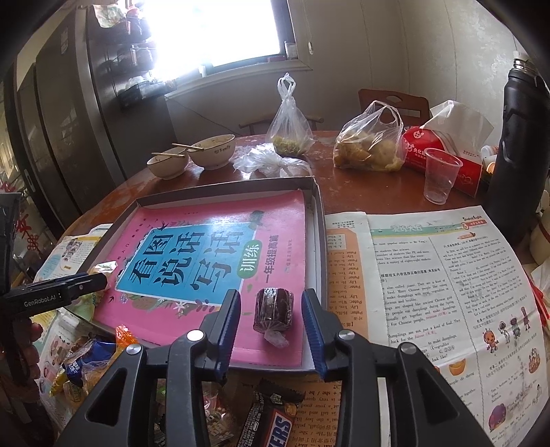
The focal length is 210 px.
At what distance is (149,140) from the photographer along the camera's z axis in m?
0.917

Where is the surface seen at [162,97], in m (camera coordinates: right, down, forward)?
(-0.686, -0.884, 0.949)

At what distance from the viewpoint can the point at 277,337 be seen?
134 millimetres

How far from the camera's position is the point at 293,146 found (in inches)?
16.70

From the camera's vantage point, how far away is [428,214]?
22.8 centimetres

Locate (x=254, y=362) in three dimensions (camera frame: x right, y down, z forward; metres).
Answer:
(-0.014, 0.087, 0.133)

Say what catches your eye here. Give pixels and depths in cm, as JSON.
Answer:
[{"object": "dark snack", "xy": [274, 310], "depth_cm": 13.6}]

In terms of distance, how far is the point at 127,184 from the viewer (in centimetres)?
52.8

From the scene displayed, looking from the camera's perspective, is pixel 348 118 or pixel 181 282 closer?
pixel 181 282

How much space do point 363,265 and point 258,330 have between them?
0.119m

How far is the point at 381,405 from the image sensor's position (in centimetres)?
9.9

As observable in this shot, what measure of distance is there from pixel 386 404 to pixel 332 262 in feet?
0.469

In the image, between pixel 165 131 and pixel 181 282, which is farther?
pixel 165 131

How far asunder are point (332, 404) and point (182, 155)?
445mm

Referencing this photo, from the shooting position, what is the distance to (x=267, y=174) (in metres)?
0.342

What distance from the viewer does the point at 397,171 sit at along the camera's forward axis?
0.333m

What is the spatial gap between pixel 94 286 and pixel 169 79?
1207 millimetres

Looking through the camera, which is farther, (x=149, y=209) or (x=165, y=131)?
(x=165, y=131)
